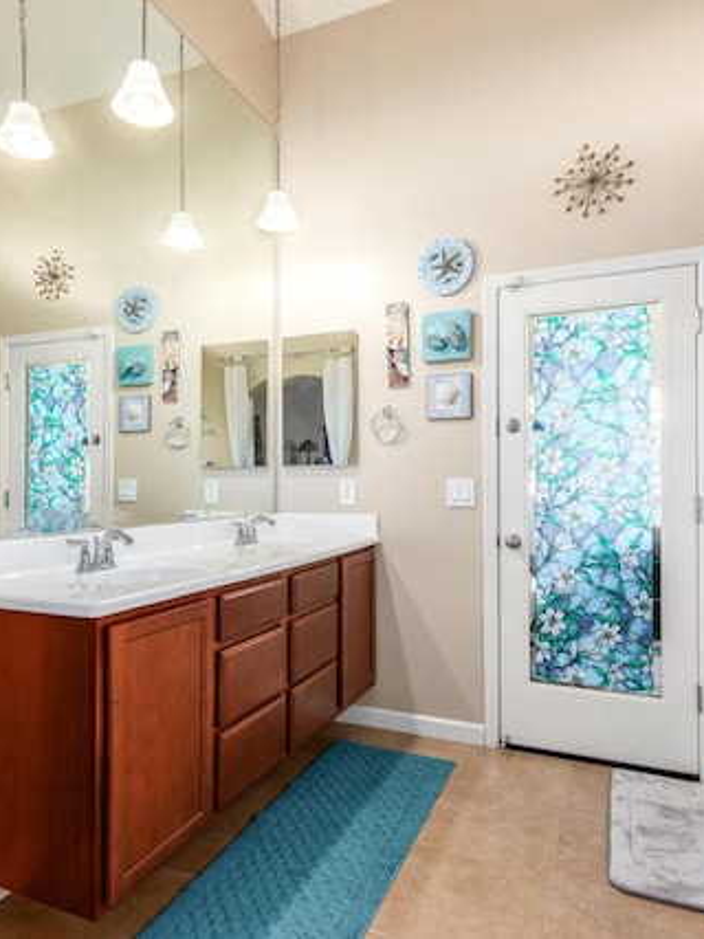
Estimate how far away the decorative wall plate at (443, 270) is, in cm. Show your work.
Opposite edges: (446, 237), (446, 297)
True span ≈ 27.1 cm
Span in pixels = 297 − 237 = 60 px
Focal length ≈ 630 px
Distance = focal length × true span / span in pixels = 630 × 27.1 / 60 = 284.6 cm
